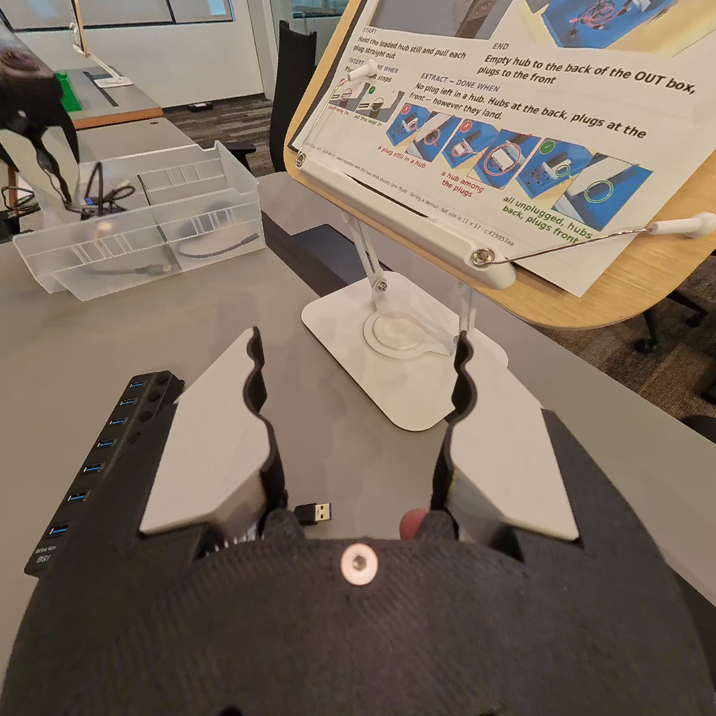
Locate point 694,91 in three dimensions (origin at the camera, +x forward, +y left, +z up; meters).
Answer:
(0.137, -0.153, 0.122)

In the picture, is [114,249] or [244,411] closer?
[244,411]

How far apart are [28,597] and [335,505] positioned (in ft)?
0.734

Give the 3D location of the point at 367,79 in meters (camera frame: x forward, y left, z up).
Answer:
(0.250, -0.008, 0.232)

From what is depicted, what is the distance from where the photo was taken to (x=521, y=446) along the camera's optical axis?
7.5cm

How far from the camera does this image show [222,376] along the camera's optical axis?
98 mm

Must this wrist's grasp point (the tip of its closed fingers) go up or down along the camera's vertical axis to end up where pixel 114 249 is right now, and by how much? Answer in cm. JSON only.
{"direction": "up", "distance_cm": 12.5}

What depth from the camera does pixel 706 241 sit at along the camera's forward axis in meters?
0.134

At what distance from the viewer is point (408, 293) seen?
0.418m

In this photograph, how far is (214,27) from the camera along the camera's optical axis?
3680mm

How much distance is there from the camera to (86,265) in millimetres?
382

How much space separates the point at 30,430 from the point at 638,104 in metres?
0.518

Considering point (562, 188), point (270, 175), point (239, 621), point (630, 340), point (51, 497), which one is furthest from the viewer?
point (630, 340)

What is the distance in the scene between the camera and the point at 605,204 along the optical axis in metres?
0.150

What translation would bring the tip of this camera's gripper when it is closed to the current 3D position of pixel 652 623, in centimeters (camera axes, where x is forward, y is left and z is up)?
(-10.6, -4.5, -5.6)

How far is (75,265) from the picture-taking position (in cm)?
37.5

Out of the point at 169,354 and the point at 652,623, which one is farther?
the point at 169,354

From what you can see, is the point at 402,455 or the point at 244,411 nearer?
the point at 244,411

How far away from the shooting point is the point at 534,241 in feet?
0.540

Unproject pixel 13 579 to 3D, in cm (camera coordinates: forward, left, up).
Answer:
(22.0, 25.2, -16.3)

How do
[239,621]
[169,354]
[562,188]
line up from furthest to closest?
[169,354]
[562,188]
[239,621]

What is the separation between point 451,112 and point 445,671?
26.9cm

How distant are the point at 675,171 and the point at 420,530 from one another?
196mm

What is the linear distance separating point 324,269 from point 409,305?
5.88 inches

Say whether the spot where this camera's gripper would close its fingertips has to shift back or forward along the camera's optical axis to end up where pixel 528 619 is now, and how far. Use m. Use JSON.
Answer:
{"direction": "back", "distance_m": 0.109}

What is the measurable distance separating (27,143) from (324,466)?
1.650ft

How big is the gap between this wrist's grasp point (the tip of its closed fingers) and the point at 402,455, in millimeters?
169
